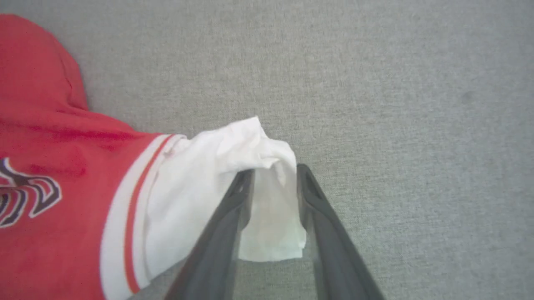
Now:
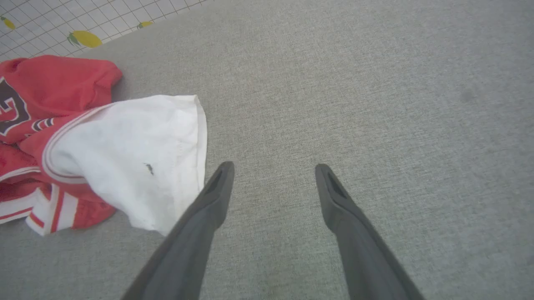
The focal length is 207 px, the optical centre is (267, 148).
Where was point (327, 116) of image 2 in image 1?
[337, 179]
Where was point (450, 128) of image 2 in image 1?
[466, 217]
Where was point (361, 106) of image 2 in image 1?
[378, 171]
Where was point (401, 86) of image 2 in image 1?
[430, 150]
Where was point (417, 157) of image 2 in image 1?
[424, 248]
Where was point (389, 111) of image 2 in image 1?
[408, 184]
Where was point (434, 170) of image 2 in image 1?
[437, 265]
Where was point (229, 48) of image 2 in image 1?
[217, 33]
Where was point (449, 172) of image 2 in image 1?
[450, 270]
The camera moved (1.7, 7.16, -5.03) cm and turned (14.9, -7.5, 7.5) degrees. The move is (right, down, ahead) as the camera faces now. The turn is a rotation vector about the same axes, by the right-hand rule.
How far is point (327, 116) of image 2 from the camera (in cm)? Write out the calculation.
In image 1: (337, 179)
Lens distortion: small
Corrected for the turn = (337, 179) rotated by (-14.9, 7.5, -7.5) degrees = (383, 228)
Parallax in y = 228 - 116 = 112 px
Pixels from centre = 228 - 148 = 80 px
Depth = (focal length * move down - pixels from centre * move ahead) / parallax = (207 * 7.16 - 80 * (-5.03)) / 112 = (1482.12 - (-402.4)) / 112 = 1884.52 / 112 = 16.8 cm
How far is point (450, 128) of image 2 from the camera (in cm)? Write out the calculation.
In image 1: (466, 217)
Lens distortion: too large to triangulate
Estimated depth ~ 14.9 cm
